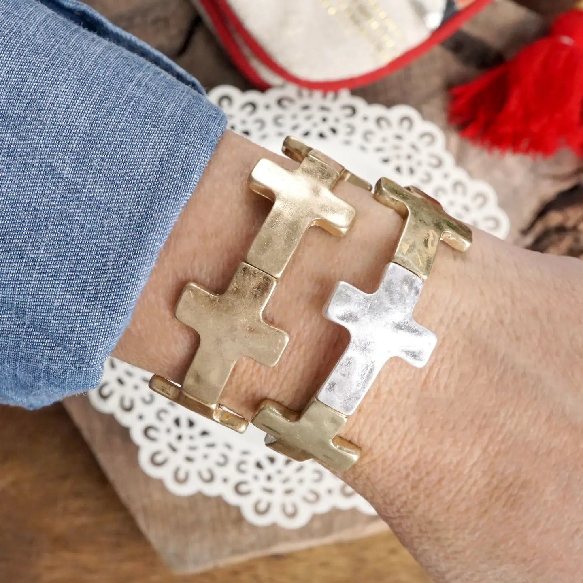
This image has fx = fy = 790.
Can I get the width of the silver cross link located at [375, 335], in cm?
Answer:
about 2.2 cm
Please work out how wide the gold cross link located at [224, 340] is. Report lengths in cm.
Answer:
about 2.1 cm
What's the depth to the silver cross link located at [375, 335], in cm?
Answer:
about 15.2 cm
how long is the thing, the gold cross link located at [224, 340]
Report lengths in cm.
Answer:
about 3.0 cm
